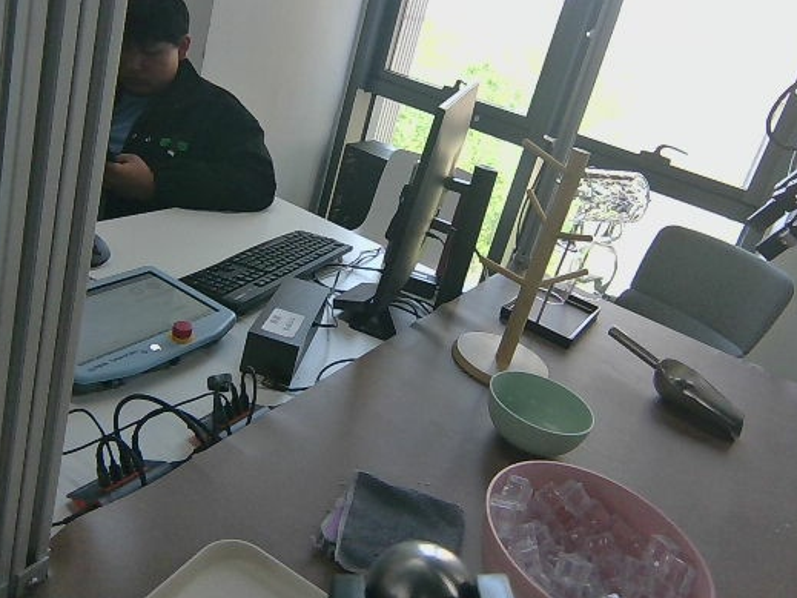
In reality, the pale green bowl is 128 mm wide.
